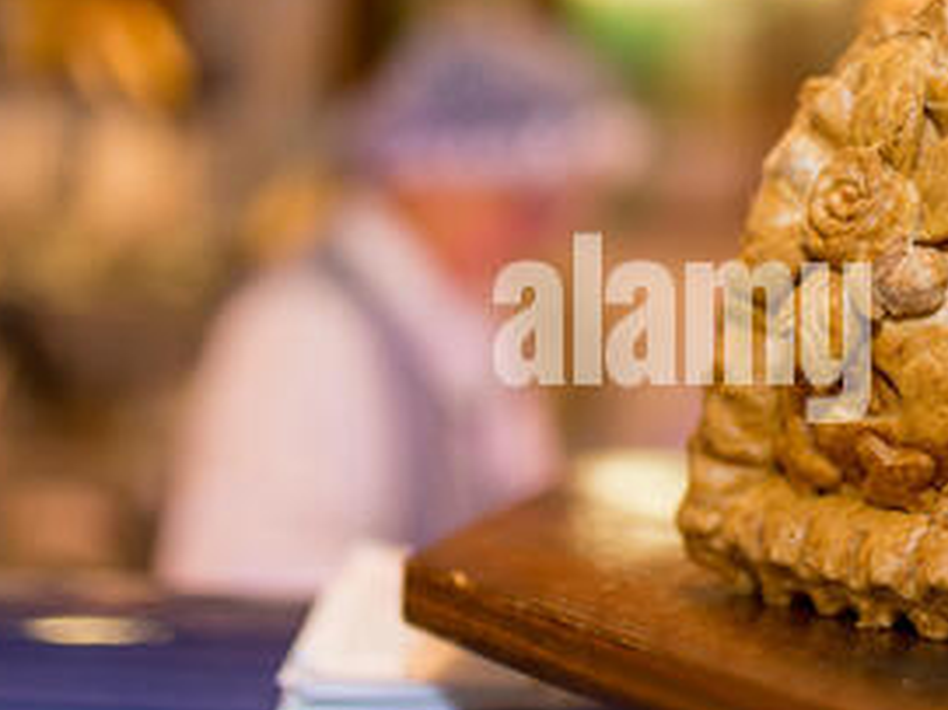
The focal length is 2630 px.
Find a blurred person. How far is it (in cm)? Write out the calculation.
Position in the image: (390, 323)
Edge pixels: (243, 589), (557, 36)
Span in pixels = √((557 - 243)² + (589 - 36)²) = 636 px
True span ≈ 70.0 cm
Distance from the camera = focal length × true span / span in pixels = 2630 × 70.0 / 636 = 289.5 cm
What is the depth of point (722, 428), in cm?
146.7
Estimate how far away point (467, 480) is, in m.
2.960
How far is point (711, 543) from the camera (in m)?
1.464
